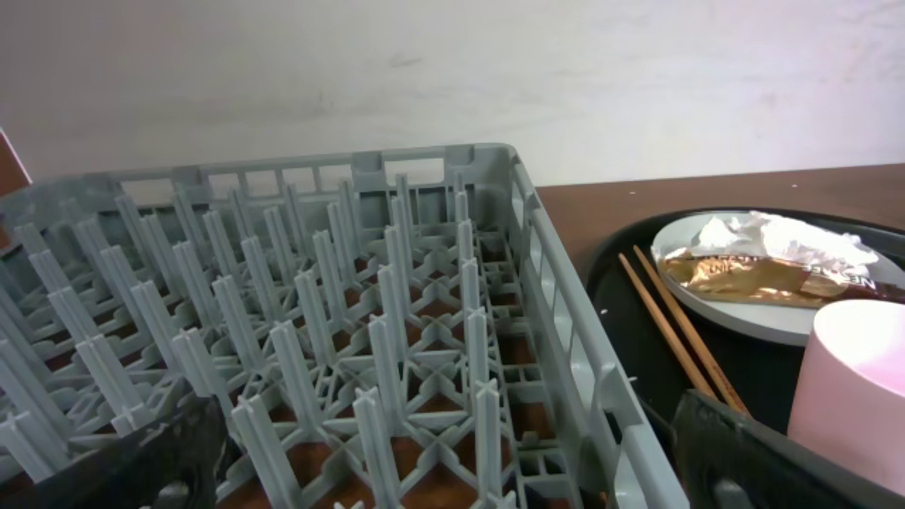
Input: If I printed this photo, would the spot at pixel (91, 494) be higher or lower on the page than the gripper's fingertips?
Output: Lower.
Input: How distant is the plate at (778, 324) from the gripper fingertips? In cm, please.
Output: Around 35.8 centimetres.
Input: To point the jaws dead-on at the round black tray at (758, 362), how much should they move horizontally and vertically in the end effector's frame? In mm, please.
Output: Right by 215 millimetres and down by 136 millimetres.
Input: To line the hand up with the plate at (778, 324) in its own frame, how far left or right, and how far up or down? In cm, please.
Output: Right by 25.0 centimetres and down by 13.0 centimetres.
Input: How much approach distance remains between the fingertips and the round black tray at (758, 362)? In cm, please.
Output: Around 18.4 centimetres.
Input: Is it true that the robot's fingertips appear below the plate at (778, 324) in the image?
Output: Yes.
